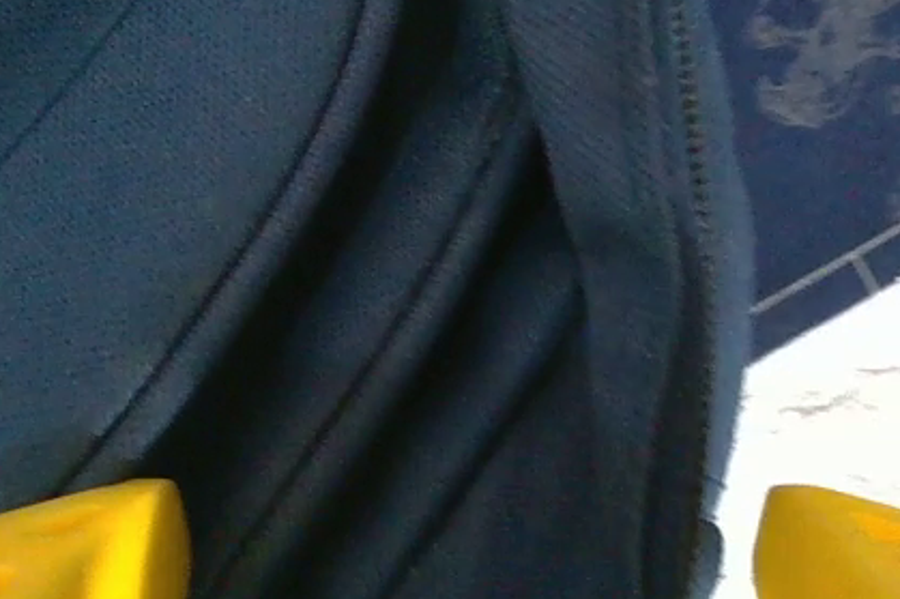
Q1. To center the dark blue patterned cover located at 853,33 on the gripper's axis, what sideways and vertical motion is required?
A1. To center the dark blue patterned cover located at 853,33 on the tool axis, the gripper moves 6.9cm right and 3.4cm up.

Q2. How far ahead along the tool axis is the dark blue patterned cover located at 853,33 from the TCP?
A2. About 8.8cm along the axis.

